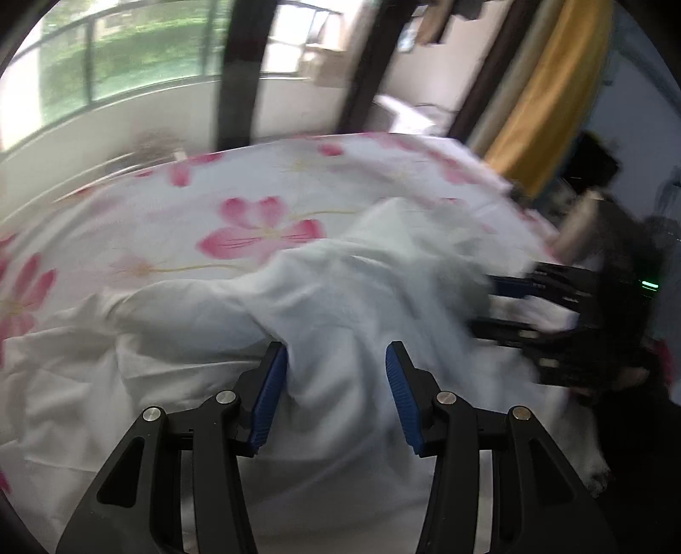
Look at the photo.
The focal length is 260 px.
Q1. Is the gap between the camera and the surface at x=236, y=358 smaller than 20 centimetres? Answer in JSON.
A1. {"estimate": true}

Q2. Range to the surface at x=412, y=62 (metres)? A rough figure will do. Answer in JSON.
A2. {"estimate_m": 1.59}

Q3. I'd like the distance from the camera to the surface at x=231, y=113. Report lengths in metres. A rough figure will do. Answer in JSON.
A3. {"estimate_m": 0.32}

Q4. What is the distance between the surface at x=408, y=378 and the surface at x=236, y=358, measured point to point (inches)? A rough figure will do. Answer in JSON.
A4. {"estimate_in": 3}

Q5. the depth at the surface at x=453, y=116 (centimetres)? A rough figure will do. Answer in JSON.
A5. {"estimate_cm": 80}

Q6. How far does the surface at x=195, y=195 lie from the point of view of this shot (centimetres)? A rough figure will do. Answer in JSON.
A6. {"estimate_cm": 21}

